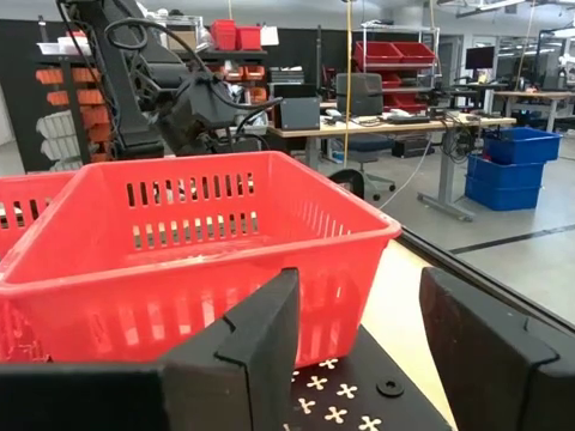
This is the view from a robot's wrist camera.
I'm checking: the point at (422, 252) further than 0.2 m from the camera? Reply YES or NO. YES
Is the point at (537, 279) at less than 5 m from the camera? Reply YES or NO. YES
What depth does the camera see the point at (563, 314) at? 1.80 m
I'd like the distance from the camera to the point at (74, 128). 2.56 m
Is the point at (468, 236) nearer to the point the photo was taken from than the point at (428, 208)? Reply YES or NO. YES
